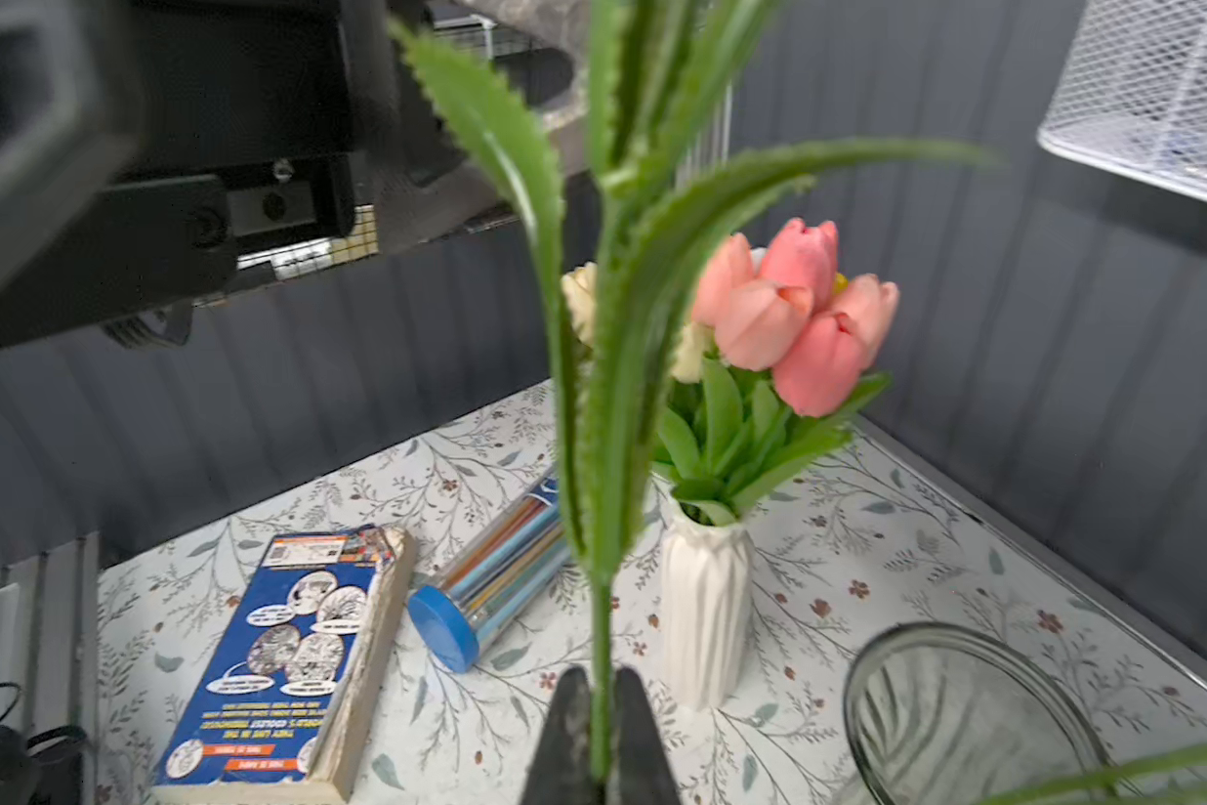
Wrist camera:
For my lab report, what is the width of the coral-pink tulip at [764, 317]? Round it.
Approximately 3 centimeters.
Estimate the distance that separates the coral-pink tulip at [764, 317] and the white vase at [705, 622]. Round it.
About 24 centimeters.
